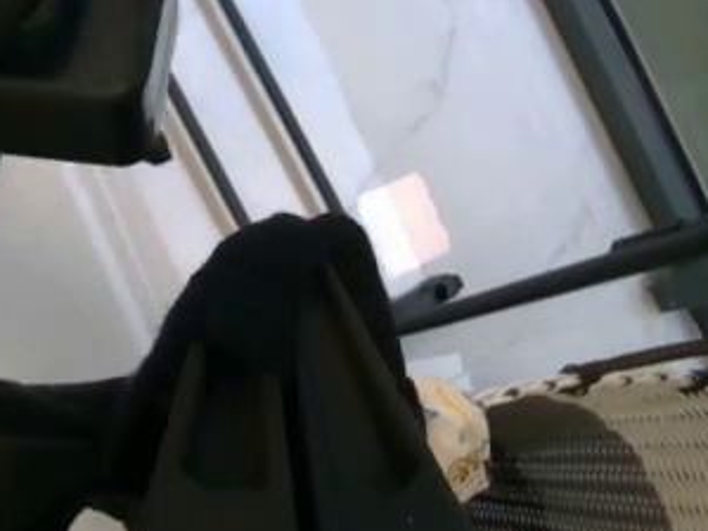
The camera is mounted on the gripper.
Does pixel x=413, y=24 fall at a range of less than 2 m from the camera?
yes
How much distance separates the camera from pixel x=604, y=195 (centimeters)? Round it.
140 cm
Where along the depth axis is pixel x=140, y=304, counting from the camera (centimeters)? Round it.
91 cm
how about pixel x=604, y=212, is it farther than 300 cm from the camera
no
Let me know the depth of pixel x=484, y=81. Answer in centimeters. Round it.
131 cm
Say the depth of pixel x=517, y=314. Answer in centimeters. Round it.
124 cm
